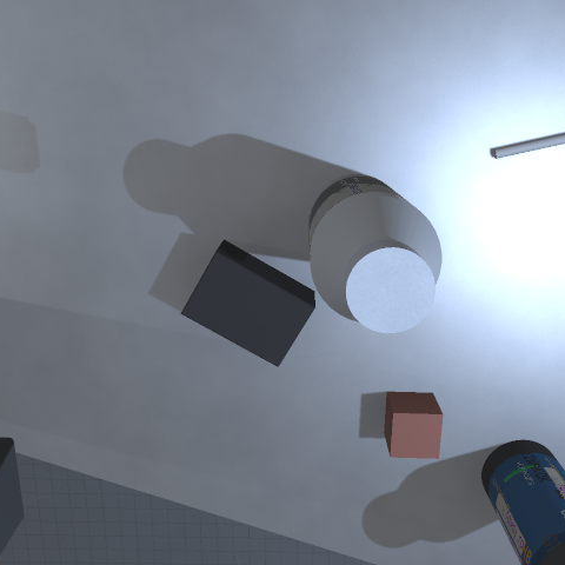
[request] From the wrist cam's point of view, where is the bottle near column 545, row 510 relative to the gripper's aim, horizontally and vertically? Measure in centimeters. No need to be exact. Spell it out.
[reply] right by thirteen centimetres, down by fourteen centimetres
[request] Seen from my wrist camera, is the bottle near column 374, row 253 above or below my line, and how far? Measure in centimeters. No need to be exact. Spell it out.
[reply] up by two centimetres
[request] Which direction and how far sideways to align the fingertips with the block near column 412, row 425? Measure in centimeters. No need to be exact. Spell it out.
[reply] right by seven centimetres
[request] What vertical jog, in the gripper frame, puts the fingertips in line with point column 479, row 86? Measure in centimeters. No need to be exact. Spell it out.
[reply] up by seven centimetres
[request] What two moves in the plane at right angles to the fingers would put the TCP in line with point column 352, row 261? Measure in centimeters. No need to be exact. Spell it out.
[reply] right by two centimetres, up by one centimetre
